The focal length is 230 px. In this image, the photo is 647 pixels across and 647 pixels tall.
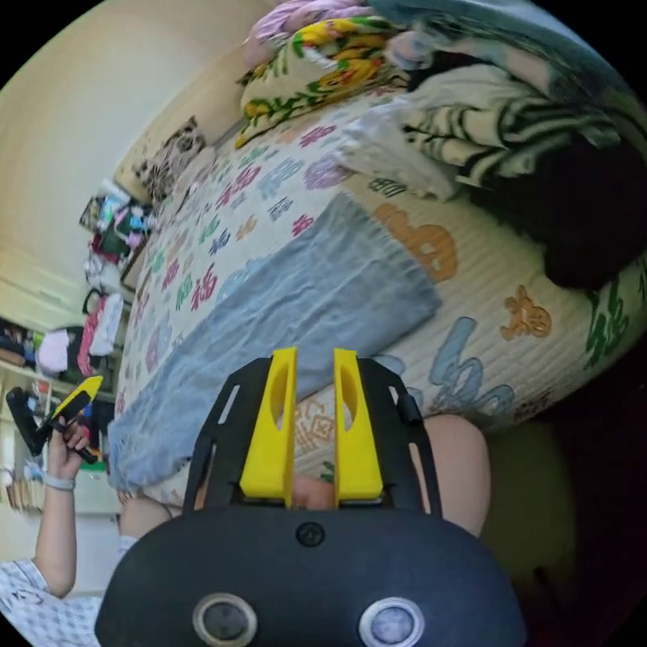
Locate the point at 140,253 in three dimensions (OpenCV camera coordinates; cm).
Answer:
(-181.9, -77.9, 186.5)

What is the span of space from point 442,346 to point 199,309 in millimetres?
633

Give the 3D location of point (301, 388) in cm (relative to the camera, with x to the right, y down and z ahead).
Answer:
(-3.2, 9.4, 32.5)

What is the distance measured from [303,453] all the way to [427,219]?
0.427 metres

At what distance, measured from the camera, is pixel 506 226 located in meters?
0.278

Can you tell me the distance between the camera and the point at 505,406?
24.3 cm

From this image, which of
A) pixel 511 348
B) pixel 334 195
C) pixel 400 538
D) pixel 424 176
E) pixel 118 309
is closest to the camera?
pixel 400 538

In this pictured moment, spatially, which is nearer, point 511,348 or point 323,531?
point 323,531

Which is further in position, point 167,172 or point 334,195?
point 167,172

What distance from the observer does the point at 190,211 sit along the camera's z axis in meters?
1.248

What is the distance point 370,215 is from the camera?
1.324ft

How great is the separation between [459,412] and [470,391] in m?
0.032

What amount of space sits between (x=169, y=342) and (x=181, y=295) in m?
0.184

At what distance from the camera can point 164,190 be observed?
1738 mm

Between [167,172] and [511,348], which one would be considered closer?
[511,348]

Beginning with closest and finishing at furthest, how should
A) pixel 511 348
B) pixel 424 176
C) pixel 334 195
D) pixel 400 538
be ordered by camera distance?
pixel 400 538
pixel 511 348
pixel 424 176
pixel 334 195

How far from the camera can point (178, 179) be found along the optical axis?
5.485 feet

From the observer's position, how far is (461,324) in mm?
272

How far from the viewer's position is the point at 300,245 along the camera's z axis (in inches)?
18.41

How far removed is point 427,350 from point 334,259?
22.1cm

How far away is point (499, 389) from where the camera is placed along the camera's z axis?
23.9 cm

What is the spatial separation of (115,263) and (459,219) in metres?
3.209

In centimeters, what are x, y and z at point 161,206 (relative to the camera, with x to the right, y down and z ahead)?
(-151.9, -118.1, 176.4)
